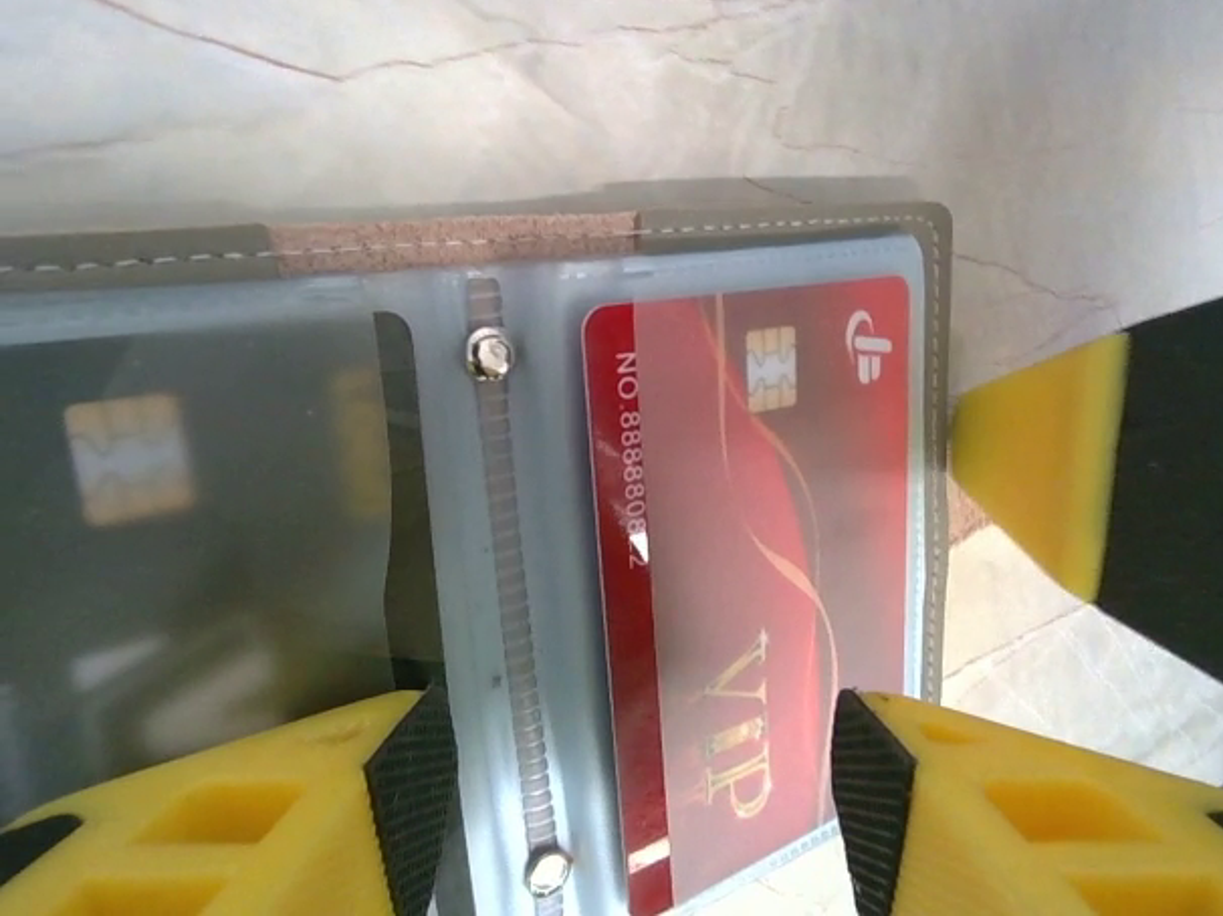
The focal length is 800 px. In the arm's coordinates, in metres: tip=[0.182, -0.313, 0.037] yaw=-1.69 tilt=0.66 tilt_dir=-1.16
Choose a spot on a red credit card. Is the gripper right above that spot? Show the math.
Red credit card: pixel (757, 553)
Spot straight below the gripper: (599, 702)
Error right in the picture ≈ 0.025 m
Error up in the picture ≈ 0.016 m
Picture right, in the arm's axes = (cos(yaw), sin(yaw)) = (cos(-1.69), sin(-1.69)) = (-0.119, -0.993)
Picture up, in the arm's axes = (-sin(yaw), cos(yaw)) = (0.993, -0.119)
Move = error right × picture right + error up × picture up = 0.025 × (-0.119, -0.993) + 0.016 × (0.993, -0.119) = (0.013, -0.027) m
Target = tip + move = (0.182, -0.313) + (0.013, -0.027) = (0.195, -0.340) m
Length of the move = √(0.013² + (-0.027)²) = 0.030 m
Lined up (within 0.02 m)? 0.030 ≥ 0.02, so no
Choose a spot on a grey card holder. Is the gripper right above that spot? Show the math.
Grey card holder: pixel (808, 226)
Spot straight below the gripper: (599, 702)
Error right in the picture ≈ 0.044 m
Error up in the picture ≈ 0.062 m
Picture right, in the arm's axes = (cos(yaw), sin(yaw)) = (cos(-1.69), sin(-1.69)) = (-0.119, -0.993)
Picture up, in the arm's axes = (-sin(yaw), cos(yaw)) = (0.993, -0.119)
Move = error right × picture right + error up × picture up = 0.044 × (-0.119, -0.993) + 0.062 × (0.993, -0.119) = (0.056, -0.051) m
Target = tip + move = (0.182, -0.313) + (0.056, -0.051) = (0.238, -0.364) m
Length of the move = √(0.056² + (-0.051)²) = 0.076 m
Lined up (within 0.02 m)? 0.076 ≥ 0.02, so no
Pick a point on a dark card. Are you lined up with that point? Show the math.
Dark card: pixel (202, 533)
Spot straight below the gripper: (599, 702)
Error right in the picture ≈ -0.042 m
Error up in the picture ≈ 0.027 m
Picture right, in the arm's axes = (cos(yaw), sin(yaw)) = (cos(-1.69), sin(-1.69)) = (-0.119, -0.993)
Picture up, in the arm's axes = (-sin(yaw), cos(yaw)) = (0.993, -0.119)
Move = error right × picture right + error up × picture up = -0.042 × (-0.119, -0.993) + 0.027 × (0.993, -0.119) = (0.032, 0.038) m
Target = tip + move = (0.182, -0.313) + (0.032, 0.038) = (0.214, -0.275) m
Length of the move = √(0.032² + 0.038²) = 0.050 m
Lined up (within 0.02 m)? 0.050 ≥ 0.02, so no
